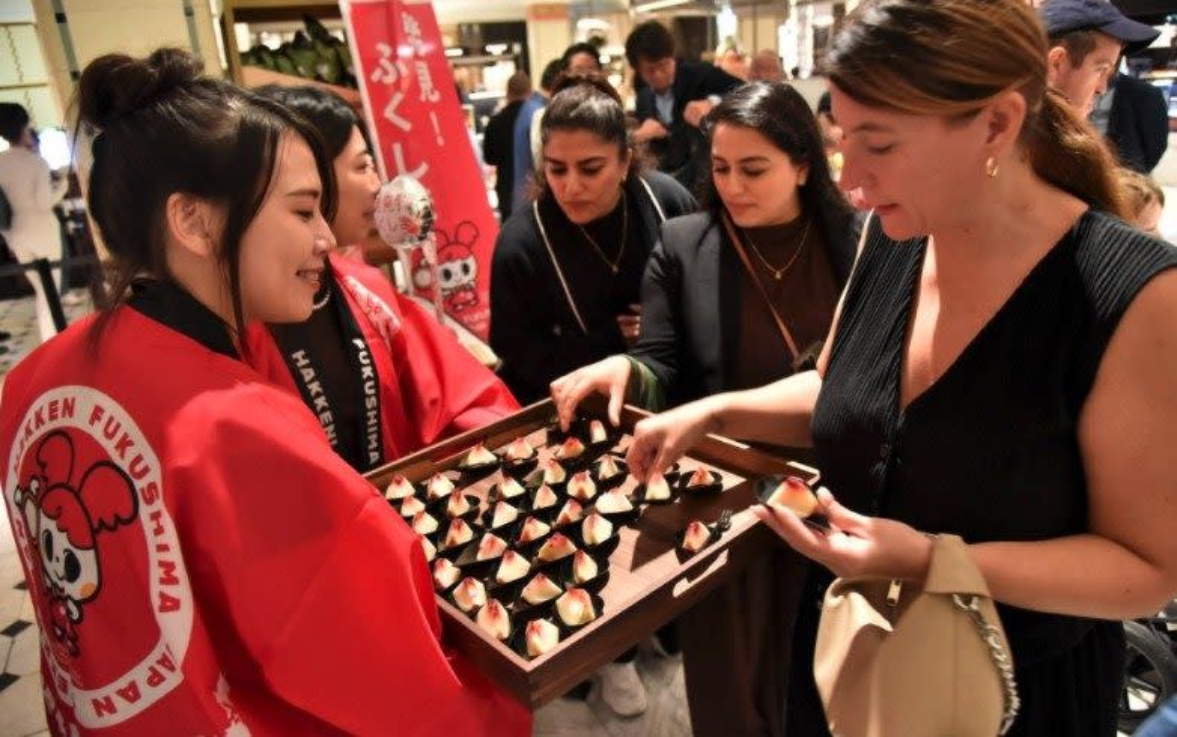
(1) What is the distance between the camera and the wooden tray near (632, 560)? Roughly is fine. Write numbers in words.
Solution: one hundred thirty-nine centimetres
